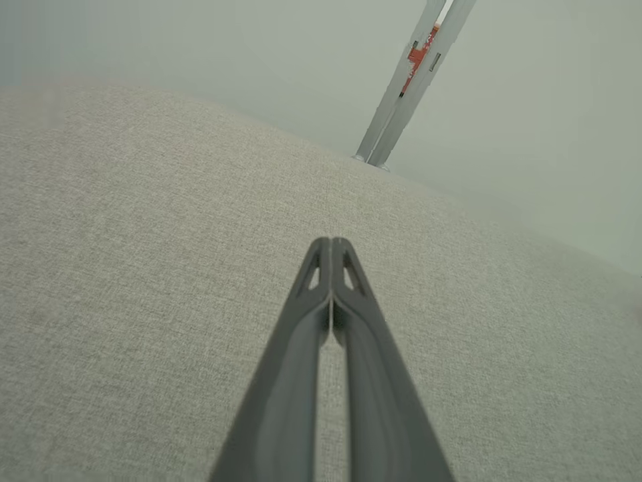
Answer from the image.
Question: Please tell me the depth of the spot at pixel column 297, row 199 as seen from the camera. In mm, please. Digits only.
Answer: 309

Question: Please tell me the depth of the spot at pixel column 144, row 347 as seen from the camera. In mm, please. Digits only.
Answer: 173

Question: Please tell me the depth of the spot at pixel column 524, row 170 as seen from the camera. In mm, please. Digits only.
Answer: 785

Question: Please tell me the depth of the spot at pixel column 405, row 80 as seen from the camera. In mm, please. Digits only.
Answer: 674

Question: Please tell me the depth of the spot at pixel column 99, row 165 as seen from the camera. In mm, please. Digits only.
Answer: 253

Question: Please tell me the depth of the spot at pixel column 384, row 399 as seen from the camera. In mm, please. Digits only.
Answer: 59

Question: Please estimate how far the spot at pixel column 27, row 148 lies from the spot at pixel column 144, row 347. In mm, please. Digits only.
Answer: 198

